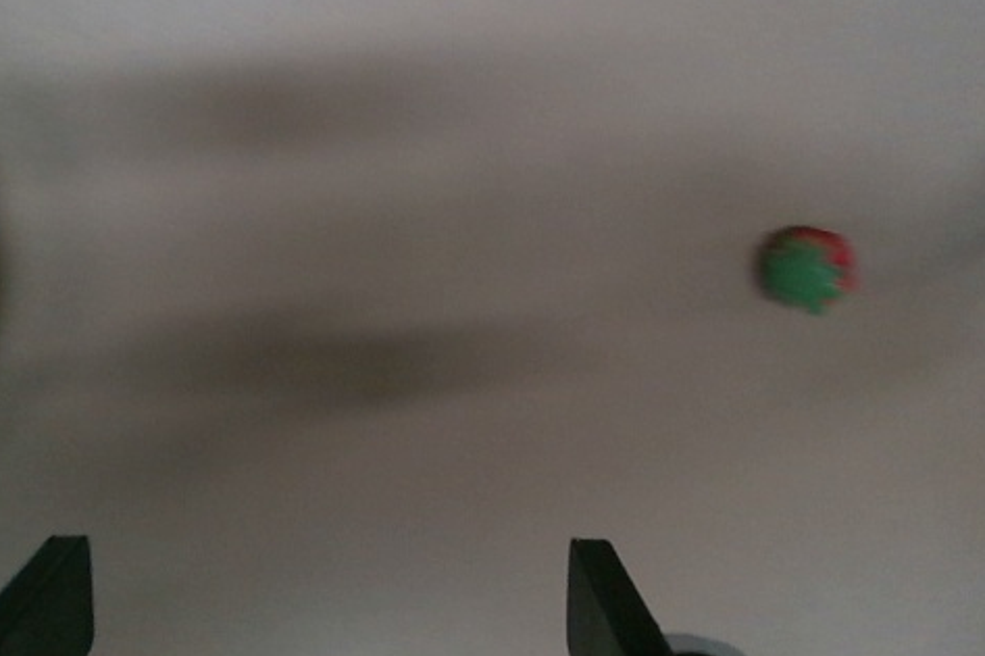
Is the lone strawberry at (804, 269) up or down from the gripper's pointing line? up
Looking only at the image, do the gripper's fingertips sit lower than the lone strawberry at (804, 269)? yes
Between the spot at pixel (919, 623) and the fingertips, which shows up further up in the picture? the fingertips
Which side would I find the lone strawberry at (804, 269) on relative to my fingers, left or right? right
